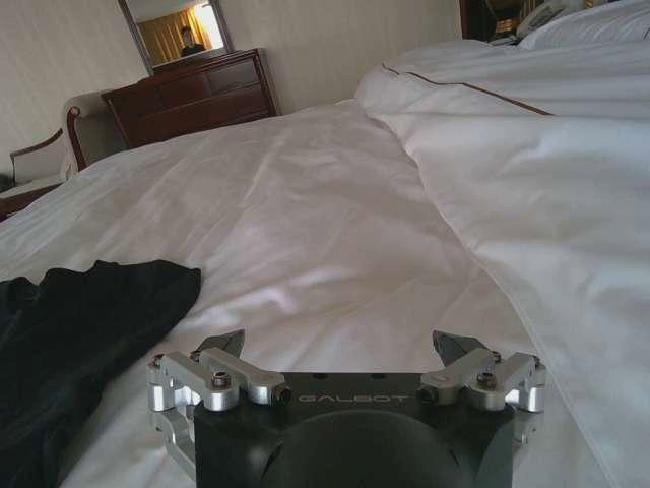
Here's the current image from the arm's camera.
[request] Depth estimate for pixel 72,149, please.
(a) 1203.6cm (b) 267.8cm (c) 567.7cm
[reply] b
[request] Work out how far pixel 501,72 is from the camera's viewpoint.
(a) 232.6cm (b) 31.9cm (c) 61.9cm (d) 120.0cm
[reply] c
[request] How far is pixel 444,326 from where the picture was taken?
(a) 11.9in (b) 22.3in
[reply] a
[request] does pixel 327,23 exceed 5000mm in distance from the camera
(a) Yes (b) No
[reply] b
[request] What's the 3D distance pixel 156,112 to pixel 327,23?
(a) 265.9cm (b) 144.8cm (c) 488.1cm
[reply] b
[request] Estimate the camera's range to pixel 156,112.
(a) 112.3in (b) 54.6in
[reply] a
